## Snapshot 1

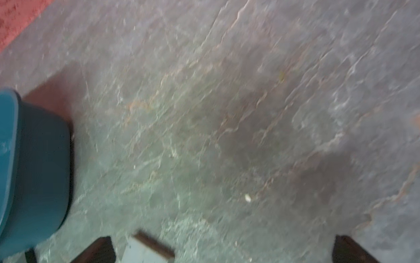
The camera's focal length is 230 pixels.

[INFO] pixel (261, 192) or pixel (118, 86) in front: pixel (261, 192)
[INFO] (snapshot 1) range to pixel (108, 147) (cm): 26.0
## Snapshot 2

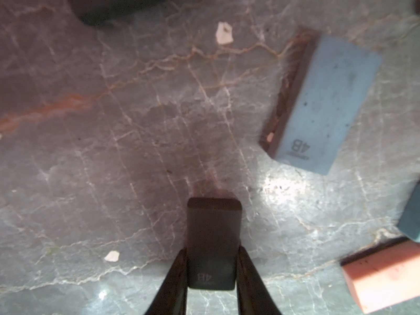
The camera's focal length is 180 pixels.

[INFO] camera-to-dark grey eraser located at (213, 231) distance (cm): 8.3
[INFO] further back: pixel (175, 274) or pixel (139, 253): pixel (139, 253)
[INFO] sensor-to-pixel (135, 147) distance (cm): 8.0
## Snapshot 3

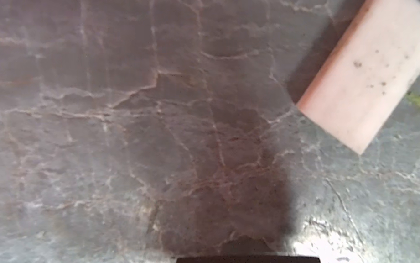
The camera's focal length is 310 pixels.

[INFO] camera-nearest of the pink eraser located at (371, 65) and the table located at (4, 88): pink eraser
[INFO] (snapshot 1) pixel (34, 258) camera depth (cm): 26.6
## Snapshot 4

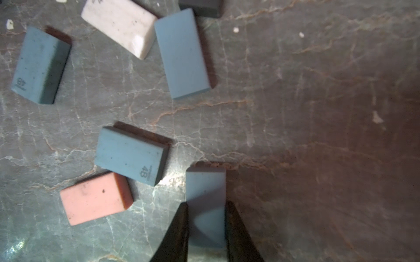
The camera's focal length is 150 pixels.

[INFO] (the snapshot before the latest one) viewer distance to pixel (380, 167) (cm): 10.3
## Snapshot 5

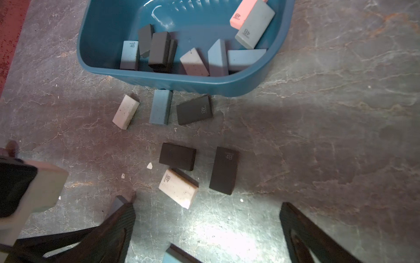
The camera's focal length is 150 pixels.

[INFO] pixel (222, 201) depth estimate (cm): 16.5
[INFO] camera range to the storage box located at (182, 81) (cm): 12.7
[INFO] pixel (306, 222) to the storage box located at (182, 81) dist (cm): 12.1
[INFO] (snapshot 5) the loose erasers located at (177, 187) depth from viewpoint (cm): 17.4
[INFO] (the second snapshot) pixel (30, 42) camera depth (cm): 6.9
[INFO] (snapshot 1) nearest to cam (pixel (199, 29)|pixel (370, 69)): pixel (370, 69)
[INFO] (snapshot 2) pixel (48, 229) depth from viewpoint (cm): 9.4
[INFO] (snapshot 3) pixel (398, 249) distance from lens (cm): 10.9
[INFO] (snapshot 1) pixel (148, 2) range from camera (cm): 29.2
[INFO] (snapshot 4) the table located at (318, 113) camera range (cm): 8.8
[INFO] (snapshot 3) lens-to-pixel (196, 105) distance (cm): 10.3
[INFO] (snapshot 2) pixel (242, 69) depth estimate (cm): 7.1
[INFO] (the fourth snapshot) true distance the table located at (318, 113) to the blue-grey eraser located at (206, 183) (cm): 7.8
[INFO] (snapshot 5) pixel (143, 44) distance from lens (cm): 22.4
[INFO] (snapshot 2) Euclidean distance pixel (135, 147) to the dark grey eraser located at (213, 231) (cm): 5.1
